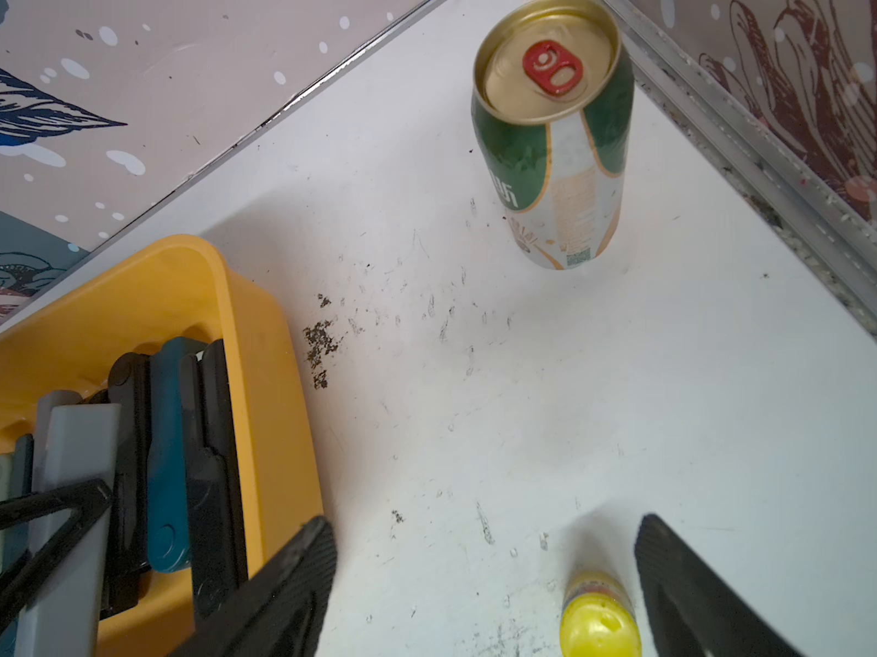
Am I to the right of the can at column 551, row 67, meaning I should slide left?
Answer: no
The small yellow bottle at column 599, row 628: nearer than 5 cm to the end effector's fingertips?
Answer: no
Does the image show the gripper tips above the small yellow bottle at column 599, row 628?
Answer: yes
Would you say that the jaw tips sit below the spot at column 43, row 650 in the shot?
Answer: no
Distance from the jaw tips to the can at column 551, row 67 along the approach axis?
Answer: 9.6 cm
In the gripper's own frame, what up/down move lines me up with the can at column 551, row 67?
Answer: 10.6 cm up
